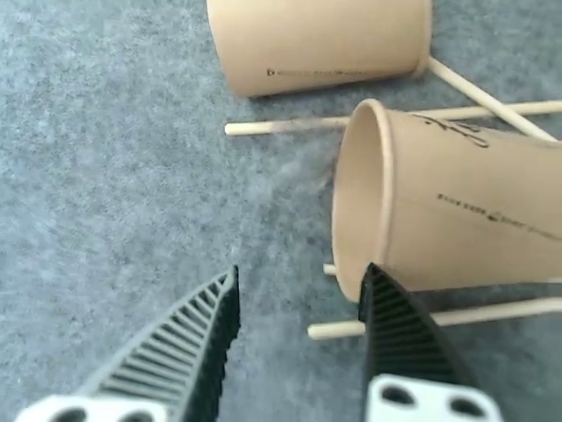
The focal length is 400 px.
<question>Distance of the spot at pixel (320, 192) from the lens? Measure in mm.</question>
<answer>About 192 millimetres from the camera.</answer>
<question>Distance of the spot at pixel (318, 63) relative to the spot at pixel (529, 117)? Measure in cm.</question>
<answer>Estimated: 11.1 centimetres.</answer>
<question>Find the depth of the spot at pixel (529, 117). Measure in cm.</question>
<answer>Depth: 19.7 centimetres.</answer>
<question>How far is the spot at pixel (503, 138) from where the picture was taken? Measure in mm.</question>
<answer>It's 139 millimetres away.</answer>
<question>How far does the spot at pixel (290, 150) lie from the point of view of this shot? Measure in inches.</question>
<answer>Estimated at 7.8 inches.</answer>
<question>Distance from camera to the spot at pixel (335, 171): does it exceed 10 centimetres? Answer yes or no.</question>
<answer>Yes</answer>
